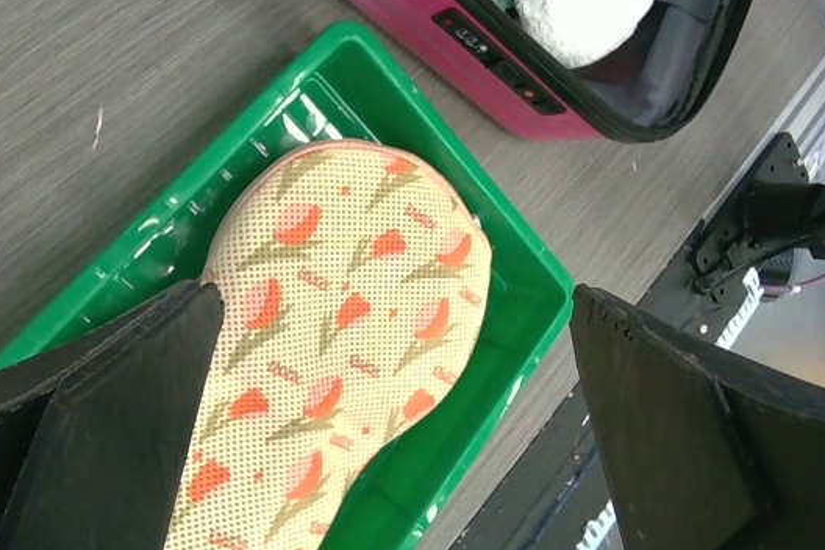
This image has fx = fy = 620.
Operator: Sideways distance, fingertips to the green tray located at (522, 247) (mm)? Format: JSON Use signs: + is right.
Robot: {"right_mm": 81}
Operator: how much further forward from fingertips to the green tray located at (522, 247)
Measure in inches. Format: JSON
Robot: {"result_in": 6}
